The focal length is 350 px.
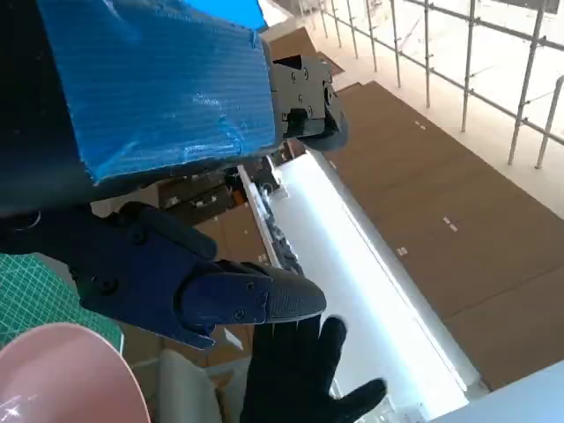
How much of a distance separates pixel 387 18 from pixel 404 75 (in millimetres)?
658

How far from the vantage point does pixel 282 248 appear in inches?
98.49

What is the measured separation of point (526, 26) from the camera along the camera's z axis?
2468mm

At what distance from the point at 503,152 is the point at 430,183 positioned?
0.85 meters

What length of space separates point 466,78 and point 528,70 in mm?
532

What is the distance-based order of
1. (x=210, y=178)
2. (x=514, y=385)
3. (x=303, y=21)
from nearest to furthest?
(x=514, y=385), (x=210, y=178), (x=303, y=21)

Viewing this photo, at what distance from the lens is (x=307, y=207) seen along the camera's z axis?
2.85 meters

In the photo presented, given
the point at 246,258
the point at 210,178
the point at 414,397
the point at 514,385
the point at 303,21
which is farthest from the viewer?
the point at 303,21

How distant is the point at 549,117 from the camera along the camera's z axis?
8.030 feet

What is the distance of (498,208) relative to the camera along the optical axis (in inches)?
78.94

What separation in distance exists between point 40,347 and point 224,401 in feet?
4.23

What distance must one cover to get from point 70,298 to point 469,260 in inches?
75.18

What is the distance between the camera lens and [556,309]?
155.9cm

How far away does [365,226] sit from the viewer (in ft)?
7.71

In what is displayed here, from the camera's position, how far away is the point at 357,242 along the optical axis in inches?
95.43

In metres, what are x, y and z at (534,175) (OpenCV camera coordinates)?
(1.789, -0.268, 2.415)

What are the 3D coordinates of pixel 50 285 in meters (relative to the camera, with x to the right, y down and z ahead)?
(-0.288, 0.090, 0.429)

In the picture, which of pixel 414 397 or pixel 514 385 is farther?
pixel 414 397

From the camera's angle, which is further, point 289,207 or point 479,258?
point 289,207

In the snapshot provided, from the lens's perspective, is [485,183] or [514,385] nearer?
[514,385]

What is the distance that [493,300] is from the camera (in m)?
1.68

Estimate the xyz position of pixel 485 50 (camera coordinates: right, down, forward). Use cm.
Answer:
(168.3, -134.5, 281.9)

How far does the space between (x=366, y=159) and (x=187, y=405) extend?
2.08 metres
